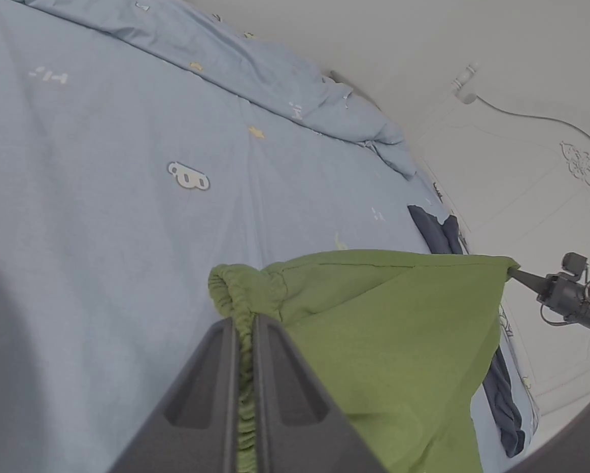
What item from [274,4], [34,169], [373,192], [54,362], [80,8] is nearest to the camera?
[54,362]

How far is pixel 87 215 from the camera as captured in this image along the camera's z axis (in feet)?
0.563

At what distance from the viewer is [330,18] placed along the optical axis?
117.1cm

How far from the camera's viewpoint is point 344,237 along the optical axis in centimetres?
41.4

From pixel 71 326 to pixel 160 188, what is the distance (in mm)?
152

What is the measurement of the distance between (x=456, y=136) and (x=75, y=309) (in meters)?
1.416

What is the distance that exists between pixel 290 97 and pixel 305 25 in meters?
1.069

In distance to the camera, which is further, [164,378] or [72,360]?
[164,378]

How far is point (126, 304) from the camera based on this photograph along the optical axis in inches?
6.53

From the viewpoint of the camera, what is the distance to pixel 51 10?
21.4 centimetres

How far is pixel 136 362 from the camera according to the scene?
6.02 inches

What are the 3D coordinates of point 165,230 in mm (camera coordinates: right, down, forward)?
(-115, -2, 218)

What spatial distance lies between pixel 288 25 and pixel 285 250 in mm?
1439

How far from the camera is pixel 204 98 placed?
37.2 centimetres

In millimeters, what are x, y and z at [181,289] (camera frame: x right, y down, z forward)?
(-91, 46, 203)

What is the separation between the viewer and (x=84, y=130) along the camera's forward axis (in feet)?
0.653

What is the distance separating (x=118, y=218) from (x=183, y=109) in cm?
21.5

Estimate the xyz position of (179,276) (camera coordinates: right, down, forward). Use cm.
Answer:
(-9.4, 3.6, 20.7)

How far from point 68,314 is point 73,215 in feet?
0.265

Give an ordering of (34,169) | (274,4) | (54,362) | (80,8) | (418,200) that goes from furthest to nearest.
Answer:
(274,4) → (418,200) → (80,8) → (34,169) → (54,362)

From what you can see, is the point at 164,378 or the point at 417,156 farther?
the point at 417,156

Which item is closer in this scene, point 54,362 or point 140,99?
point 54,362

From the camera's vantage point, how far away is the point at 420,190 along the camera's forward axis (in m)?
0.971
